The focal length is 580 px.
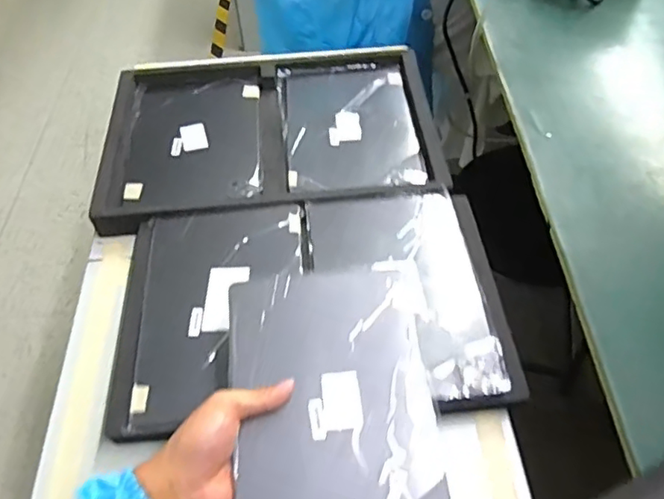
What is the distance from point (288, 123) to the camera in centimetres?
77.9

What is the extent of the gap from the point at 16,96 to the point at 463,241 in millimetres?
1609

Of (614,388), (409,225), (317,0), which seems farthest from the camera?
(317,0)

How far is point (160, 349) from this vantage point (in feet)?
1.844

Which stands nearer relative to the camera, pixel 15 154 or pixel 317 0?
pixel 317 0

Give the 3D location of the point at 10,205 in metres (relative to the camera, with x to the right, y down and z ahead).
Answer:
(-0.829, -0.114, 1.500)

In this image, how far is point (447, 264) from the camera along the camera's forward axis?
62.1 cm

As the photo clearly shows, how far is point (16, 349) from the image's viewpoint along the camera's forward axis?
1.241 metres

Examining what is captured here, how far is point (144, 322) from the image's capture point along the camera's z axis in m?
0.585

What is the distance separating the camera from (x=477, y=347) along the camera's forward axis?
558 millimetres

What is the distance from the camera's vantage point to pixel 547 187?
1.851ft

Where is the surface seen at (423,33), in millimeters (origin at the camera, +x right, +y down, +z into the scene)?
(173, -409, 1110)

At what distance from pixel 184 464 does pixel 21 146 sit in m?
1.461

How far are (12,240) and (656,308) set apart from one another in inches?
56.25

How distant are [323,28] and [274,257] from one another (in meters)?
0.614

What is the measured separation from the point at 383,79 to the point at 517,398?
19.81 inches

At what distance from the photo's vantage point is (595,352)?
0.456 metres

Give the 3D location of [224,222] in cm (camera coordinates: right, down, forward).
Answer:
(-12.3, -3.0, 66.4)

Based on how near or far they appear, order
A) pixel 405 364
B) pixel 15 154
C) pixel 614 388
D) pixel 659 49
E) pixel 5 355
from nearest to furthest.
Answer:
pixel 614 388
pixel 405 364
pixel 659 49
pixel 5 355
pixel 15 154

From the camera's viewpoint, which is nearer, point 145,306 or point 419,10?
point 145,306

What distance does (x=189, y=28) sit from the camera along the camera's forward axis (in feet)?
6.420

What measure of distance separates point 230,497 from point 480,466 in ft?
0.679
